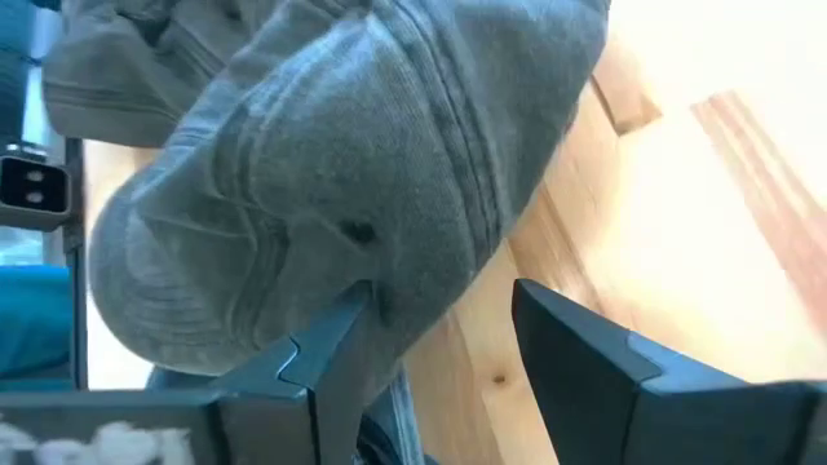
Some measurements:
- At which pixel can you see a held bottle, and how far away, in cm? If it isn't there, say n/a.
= n/a
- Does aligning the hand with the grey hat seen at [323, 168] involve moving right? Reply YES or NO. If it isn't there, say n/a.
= NO
